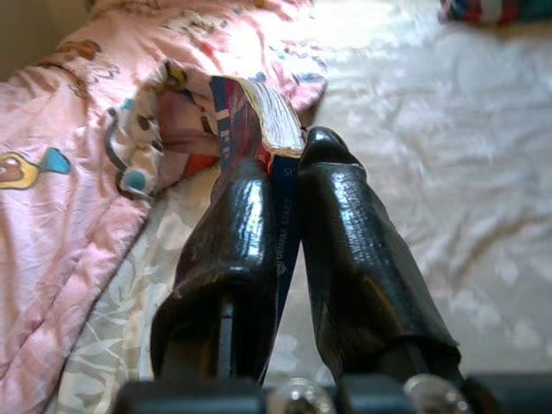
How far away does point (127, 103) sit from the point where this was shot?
about 44.2 centimetres
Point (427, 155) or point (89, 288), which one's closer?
point (89, 288)
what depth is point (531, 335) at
about 28.4 centimetres
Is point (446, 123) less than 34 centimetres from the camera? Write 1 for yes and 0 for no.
0
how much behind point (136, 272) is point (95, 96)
about 24.6 centimetres
